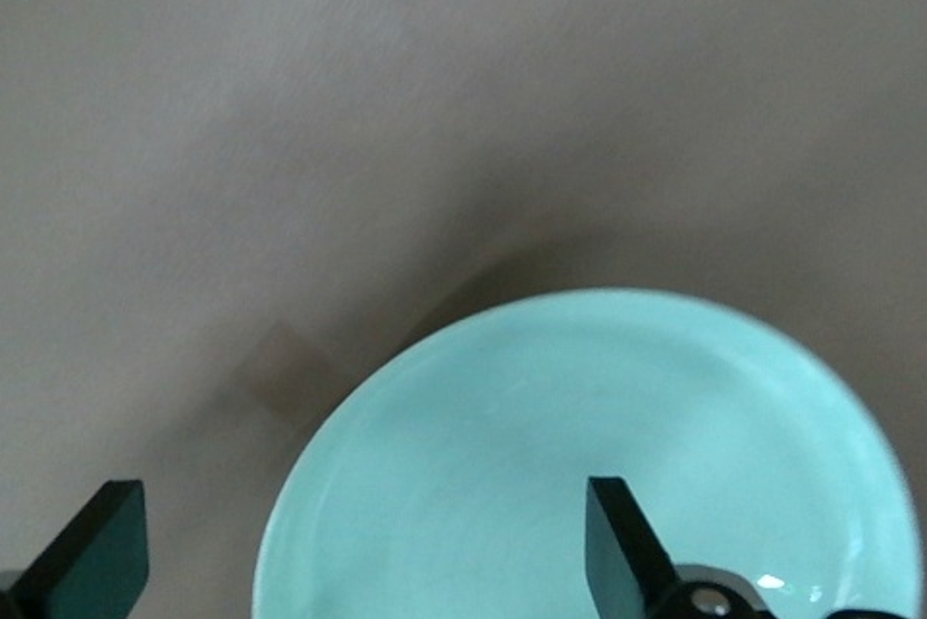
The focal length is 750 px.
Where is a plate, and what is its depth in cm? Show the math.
Position in the image: (421, 542)
Endpoints: (270, 520), (883, 436)
Span in pixels = √((883 - 270)² + (520 - 436)²) = 619 px
Actual span ≈ 16.6 cm
Distance from the camera = focal length · actual span / span in pixels = 750 · 16.6 / 619 = 20.1 cm
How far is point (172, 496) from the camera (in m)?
0.21
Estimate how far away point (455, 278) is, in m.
0.21
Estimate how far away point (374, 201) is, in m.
0.21
